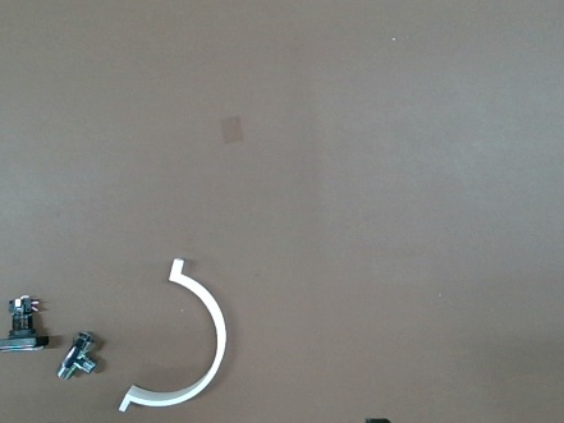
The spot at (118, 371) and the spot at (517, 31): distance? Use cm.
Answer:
approx. 62 cm
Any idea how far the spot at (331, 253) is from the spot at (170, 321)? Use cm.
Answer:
approx. 21 cm
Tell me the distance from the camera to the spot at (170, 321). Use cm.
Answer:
approx. 58 cm
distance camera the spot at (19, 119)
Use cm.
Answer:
approx. 59 cm
